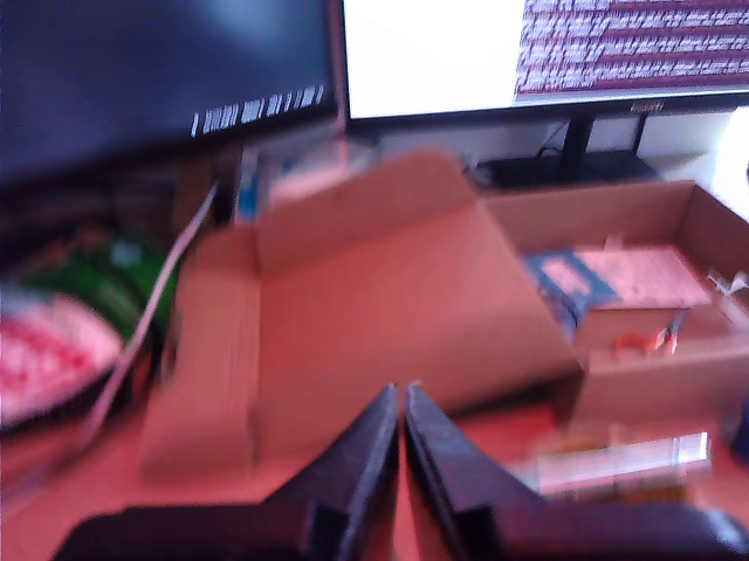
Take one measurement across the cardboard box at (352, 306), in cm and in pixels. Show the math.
True size ≈ 24.4 cm
Edge pixels: (175, 360), (516, 257)
Size in pixels = √((516 − 175)² + (360 − 257)²) = 356 px
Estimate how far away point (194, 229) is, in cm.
44.3
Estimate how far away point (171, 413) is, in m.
0.314
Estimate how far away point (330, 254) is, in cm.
46.0
